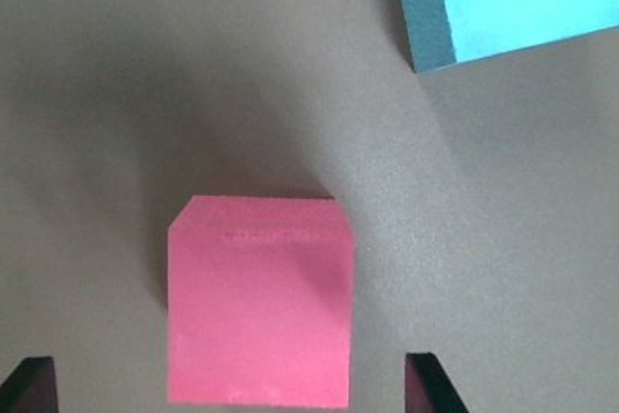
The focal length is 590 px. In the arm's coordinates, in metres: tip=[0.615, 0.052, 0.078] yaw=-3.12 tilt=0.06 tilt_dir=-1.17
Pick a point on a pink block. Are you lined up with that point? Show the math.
Pink block: at (259, 265)
Spot straight below the gripper: (237, 328)
Error right in the image ≈ 0.006 m
Error up in the image ≈ 0.020 m
Image right, in the arm's axes = (cos(yaw), sin(yaw)) = (cos(-3.12), sin(-3.12)) = (-1.000, -0.022)
Image up, in the arm's axes = (-sin(yaw), cos(yaw)) = (0.022, -1.000)
Move = error right * image right + error up * image up = 0.006 * (-1.000, -0.022) + 0.020 * (0.022, -1.000) = (-0.006, -0.020) m
Goal = tip + move = (0.615, 0.052) + (-0.006, -0.020) = (0.609, 0.032) m
Distance to move = sqrt((-0.006)^2 + (-0.020)^2) = 0.021 m
Lined up (within 0.02 m)? 0.021 >= 0.02, so no
